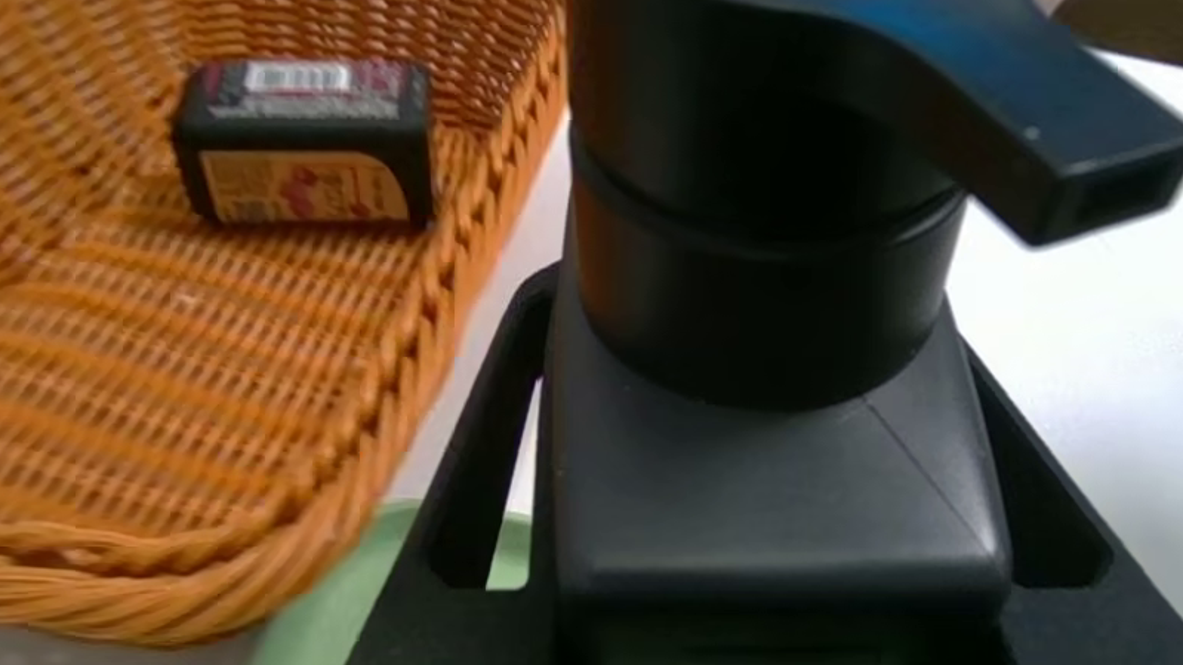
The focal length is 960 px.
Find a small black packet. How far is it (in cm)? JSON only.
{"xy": [304, 142], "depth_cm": 30.4}
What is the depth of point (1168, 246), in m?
0.41
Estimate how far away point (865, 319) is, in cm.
7.6
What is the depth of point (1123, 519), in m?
0.30
